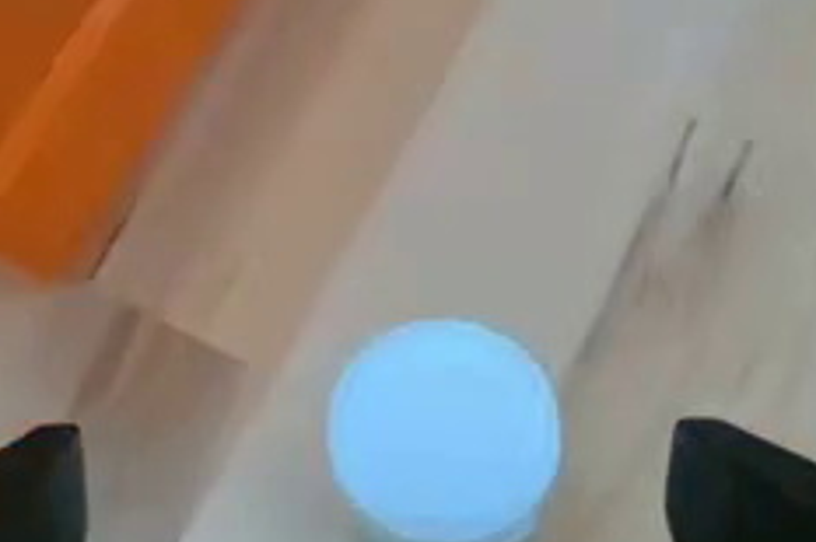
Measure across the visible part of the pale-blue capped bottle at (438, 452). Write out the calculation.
Real size ≈ 2.5 cm
Edges: (327, 452), (558, 452)
Size in pixels = 558 − 327 = 231 px
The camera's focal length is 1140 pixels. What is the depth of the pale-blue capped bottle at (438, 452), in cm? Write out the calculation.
Distance = focal length × real size ÷ size in pixels = 1140 × 2.5 ÷ 231 = 12.3 cm
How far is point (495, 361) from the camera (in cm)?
12.7
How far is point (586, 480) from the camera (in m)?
0.18
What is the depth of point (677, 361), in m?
0.19
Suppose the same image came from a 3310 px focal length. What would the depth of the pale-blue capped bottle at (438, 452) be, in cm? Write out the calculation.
Distance = focal length × real size ÷ size in pixels = 3310 × 2.5 ÷ 231 = 35.8 cm
